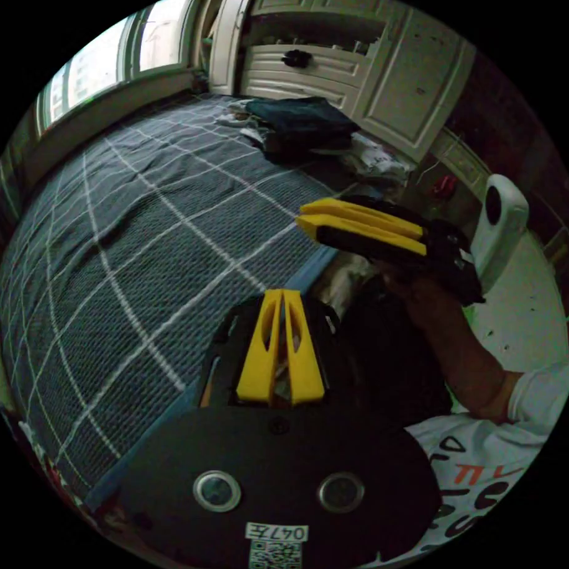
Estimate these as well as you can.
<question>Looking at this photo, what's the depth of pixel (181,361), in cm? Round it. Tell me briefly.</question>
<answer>From the viewpoint of this photo, pixel (181,361) is 28cm away.</answer>
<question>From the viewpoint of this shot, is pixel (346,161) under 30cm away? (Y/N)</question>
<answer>N</answer>
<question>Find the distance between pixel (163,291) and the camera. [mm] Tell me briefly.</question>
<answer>The camera sees pixel (163,291) at a depth of 333mm.</answer>
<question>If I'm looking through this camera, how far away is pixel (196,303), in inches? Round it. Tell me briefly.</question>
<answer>From the viewpoint of this photo, pixel (196,303) is 13in away.</answer>
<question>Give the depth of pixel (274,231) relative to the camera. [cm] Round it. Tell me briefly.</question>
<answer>The z-distance from the camera to pixel (274,231) is 47cm.</answer>
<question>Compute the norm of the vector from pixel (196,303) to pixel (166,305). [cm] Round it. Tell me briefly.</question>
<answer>The straight-line distance between pixel (196,303) and pixel (166,305) is 7cm.</answer>
